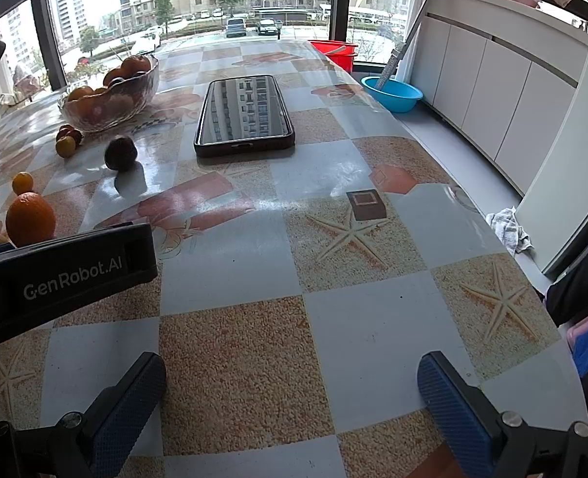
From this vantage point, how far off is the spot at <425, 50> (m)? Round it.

1.39 meters

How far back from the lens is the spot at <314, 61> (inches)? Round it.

15 inches

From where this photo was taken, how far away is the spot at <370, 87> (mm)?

1493 millimeters

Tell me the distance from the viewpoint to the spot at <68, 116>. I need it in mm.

230 millimeters

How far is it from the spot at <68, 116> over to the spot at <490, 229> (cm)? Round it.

39 centimeters

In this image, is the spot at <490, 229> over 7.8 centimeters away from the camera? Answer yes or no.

yes

